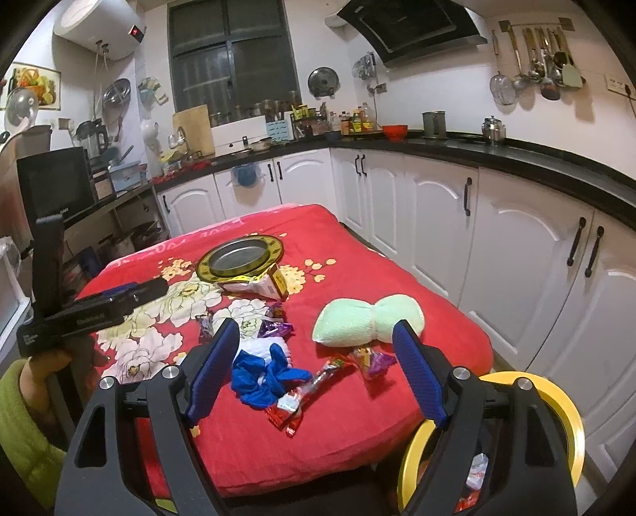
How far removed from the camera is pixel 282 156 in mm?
1556

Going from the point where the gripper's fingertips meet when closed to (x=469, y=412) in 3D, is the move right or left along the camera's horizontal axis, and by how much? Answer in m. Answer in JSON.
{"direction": "right", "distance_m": 0.045}

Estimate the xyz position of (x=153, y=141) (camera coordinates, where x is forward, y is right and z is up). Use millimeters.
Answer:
(1492, -1336, 973)

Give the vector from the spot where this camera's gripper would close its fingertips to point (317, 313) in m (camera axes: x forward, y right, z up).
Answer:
(0.217, 0.000, -0.040)

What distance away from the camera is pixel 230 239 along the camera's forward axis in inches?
24.22

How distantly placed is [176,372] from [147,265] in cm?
64.0

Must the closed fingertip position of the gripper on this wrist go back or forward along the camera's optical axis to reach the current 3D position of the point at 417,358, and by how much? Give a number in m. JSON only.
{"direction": "back", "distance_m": 0.044}

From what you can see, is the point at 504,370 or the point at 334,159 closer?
the point at 504,370

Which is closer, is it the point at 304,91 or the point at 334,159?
the point at 334,159

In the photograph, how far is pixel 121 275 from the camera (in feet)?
1.751

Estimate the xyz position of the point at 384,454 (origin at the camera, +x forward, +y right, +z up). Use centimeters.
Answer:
(20.9, 7.9, -22.6)

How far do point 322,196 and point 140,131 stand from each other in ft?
5.083

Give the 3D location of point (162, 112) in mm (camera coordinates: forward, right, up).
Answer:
(1518, -1340, 1297)

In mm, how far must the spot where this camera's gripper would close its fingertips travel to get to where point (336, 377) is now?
152

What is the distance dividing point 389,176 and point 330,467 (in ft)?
3.733

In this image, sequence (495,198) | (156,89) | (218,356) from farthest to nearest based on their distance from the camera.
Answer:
(156,89)
(495,198)
(218,356)

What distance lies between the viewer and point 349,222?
1754mm

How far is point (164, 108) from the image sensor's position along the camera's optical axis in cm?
151.1

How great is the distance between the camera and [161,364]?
275 mm

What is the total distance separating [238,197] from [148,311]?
1332 mm

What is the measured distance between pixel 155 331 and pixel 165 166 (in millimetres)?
1910

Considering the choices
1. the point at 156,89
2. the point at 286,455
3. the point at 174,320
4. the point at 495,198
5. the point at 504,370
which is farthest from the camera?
the point at 156,89

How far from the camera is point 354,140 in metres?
1.254

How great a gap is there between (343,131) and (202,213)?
1386 mm

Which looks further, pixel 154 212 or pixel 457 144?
pixel 154 212

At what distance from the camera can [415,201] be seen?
95.0 cm

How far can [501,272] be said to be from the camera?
0.603 m
